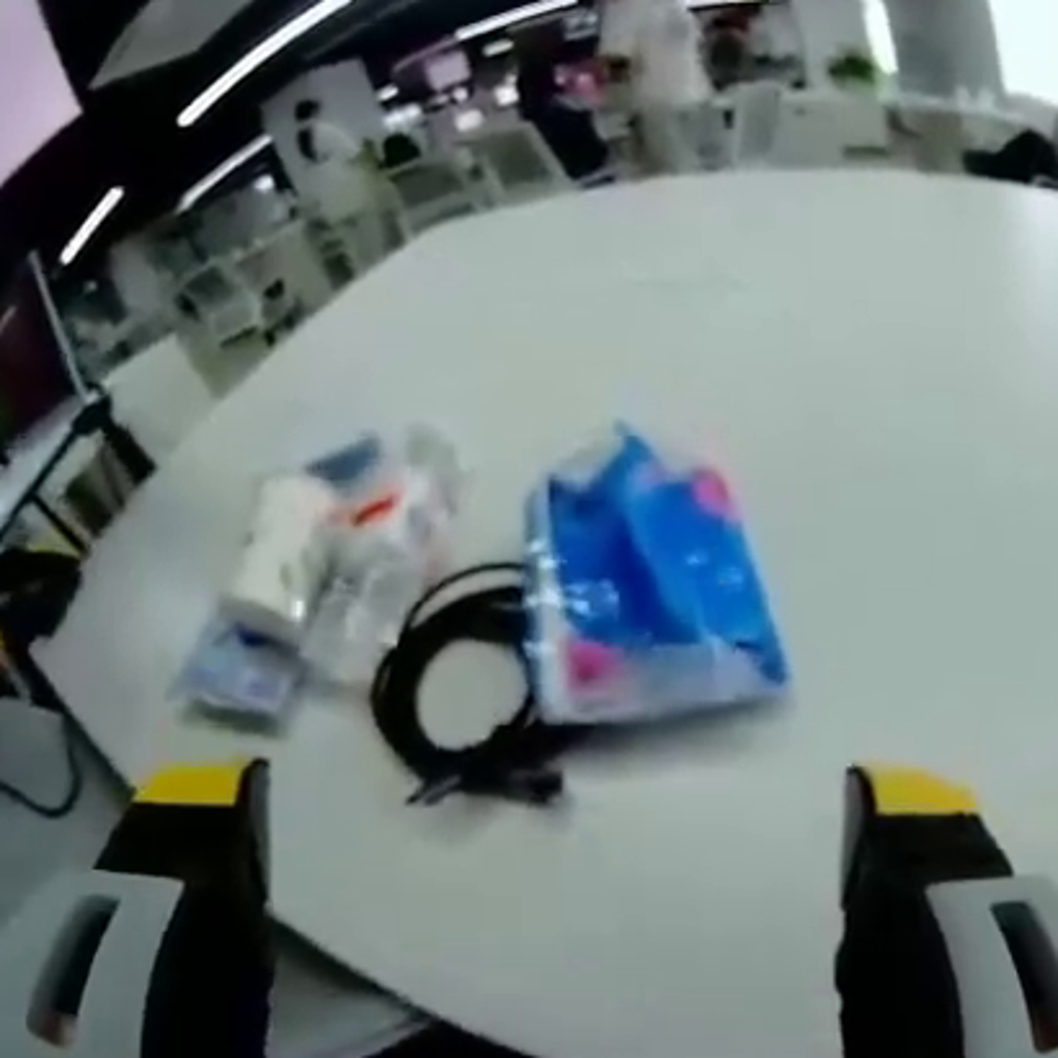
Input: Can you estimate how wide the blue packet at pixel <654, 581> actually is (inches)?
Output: about 4.3 inches
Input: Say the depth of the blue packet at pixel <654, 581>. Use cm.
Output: about 20.3 centimeters
